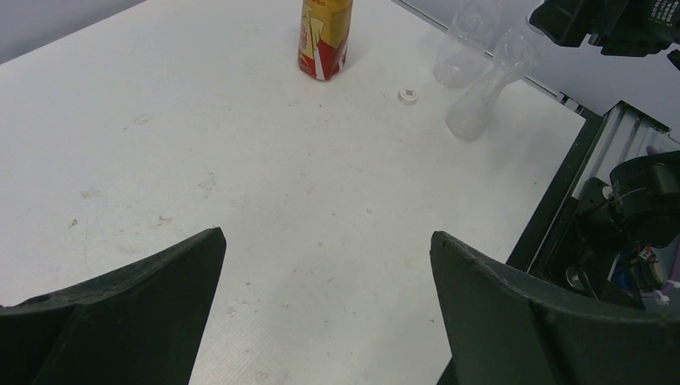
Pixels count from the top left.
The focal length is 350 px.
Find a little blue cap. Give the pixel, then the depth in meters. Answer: not visible
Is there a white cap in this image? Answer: yes
